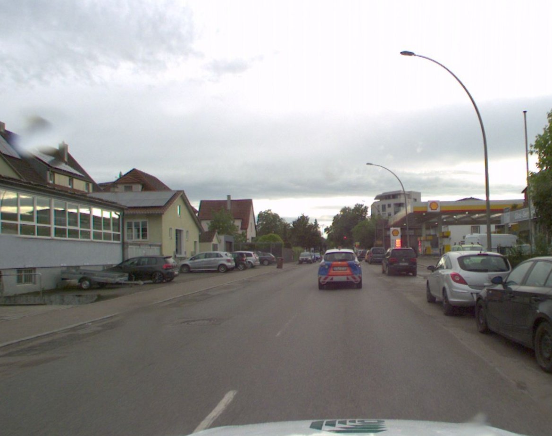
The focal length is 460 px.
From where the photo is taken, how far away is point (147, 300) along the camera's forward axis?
16.6 m

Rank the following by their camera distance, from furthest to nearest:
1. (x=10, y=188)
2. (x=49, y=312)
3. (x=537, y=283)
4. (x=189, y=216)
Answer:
(x=189, y=216), (x=10, y=188), (x=49, y=312), (x=537, y=283)

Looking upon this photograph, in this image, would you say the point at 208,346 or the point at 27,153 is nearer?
the point at 208,346

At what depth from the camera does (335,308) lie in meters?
11.3

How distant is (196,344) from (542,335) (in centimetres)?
529

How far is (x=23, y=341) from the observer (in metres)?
9.70

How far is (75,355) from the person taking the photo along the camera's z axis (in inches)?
301

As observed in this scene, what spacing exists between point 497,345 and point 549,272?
1442 mm

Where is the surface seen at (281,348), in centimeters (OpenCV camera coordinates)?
(14, 199, 699)

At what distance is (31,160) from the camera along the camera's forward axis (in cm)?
4130

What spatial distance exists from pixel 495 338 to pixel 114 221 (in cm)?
2670

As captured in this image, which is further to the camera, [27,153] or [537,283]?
[27,153]

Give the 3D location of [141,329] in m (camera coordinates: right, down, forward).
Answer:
(-2.74, 2.35, 10.07)

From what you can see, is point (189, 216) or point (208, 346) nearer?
point (208, 346)

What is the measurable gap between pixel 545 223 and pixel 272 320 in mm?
8481

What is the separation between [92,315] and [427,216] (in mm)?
46768

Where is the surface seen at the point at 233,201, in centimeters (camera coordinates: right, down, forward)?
(-648, -257, 8129)

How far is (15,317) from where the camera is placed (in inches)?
495

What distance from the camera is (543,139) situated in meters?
13.6

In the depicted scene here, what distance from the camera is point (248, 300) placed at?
14988mm

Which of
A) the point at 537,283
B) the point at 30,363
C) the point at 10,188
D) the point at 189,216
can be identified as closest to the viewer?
the point at 537,283

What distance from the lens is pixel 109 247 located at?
28.4m

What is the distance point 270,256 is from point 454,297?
42284 millimetres
